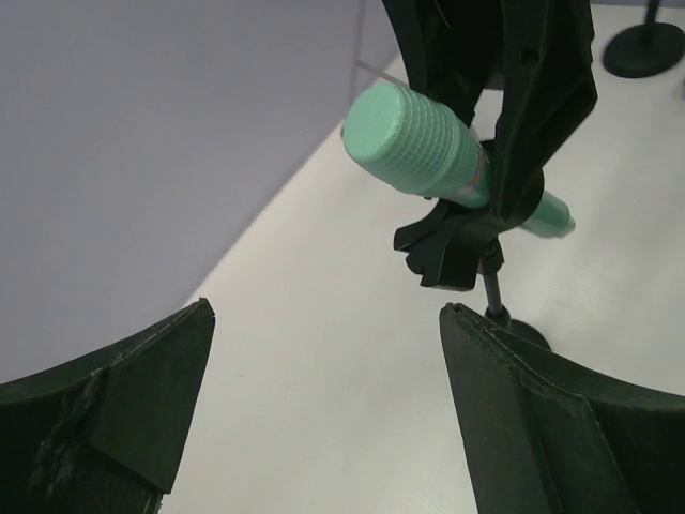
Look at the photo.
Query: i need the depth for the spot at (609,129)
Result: Approx. 60.8 centimeters.
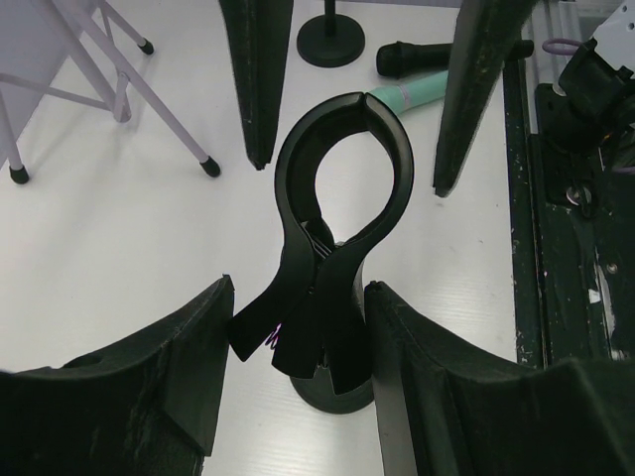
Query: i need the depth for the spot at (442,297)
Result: Approx. 44.2 centimeters.
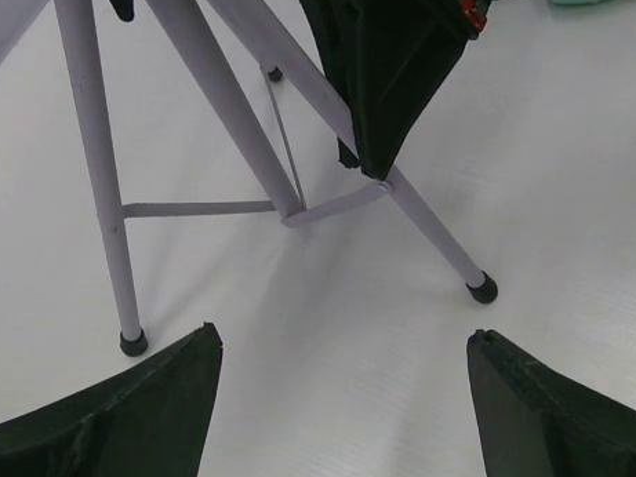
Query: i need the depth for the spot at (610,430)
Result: Approx. 7.3 centimeters.
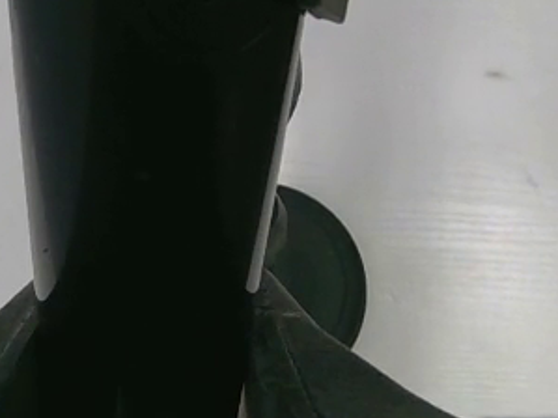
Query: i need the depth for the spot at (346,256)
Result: Approx. 37.3 centimeters.
